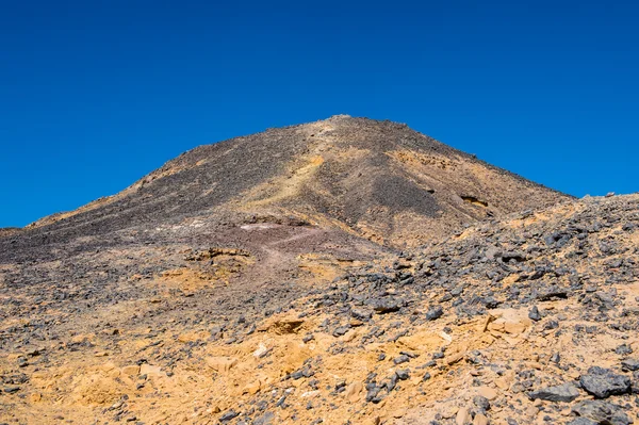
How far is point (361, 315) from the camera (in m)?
9.383
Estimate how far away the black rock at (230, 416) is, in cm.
827.7
